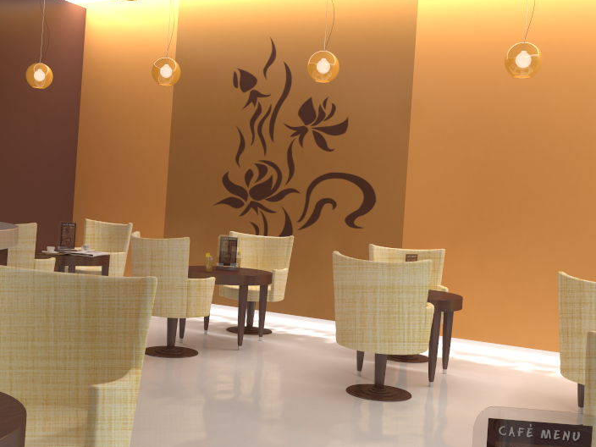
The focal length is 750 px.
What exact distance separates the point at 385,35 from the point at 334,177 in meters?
1.62

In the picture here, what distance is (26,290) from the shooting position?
2998 millimetres

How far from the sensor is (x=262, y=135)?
28.6ft

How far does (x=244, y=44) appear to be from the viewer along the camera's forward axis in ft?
29.0

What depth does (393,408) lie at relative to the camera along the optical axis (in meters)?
5.12

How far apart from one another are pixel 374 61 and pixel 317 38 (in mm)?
754

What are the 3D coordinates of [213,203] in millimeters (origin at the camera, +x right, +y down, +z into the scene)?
(-1013, -240, 9010)

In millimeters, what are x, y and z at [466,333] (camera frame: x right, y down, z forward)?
(1695, 1113, 7633)

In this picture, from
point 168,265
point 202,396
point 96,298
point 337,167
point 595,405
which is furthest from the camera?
point 337,167

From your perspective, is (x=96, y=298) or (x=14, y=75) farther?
(x=14, y=75)

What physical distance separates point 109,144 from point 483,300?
516cm

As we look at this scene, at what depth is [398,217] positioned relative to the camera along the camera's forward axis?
7.97 metres

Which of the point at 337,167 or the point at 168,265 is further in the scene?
the point at 337,167

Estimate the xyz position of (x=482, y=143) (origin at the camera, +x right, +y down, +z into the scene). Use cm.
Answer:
(186, -81, 758)

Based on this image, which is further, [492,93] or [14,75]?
[14,75]

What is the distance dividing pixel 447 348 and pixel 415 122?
2.62m

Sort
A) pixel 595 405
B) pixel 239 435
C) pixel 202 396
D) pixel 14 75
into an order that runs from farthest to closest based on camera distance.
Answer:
pixel 14 75, pixel 202 396, pixel 239 435, pixel 595 405

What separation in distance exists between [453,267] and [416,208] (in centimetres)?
72

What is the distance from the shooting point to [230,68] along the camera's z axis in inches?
351

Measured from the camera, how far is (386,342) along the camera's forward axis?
17.0 ft

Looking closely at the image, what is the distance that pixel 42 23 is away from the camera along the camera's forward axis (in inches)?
336

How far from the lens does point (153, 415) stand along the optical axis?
15.0ft

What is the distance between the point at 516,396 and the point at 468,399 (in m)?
0.45
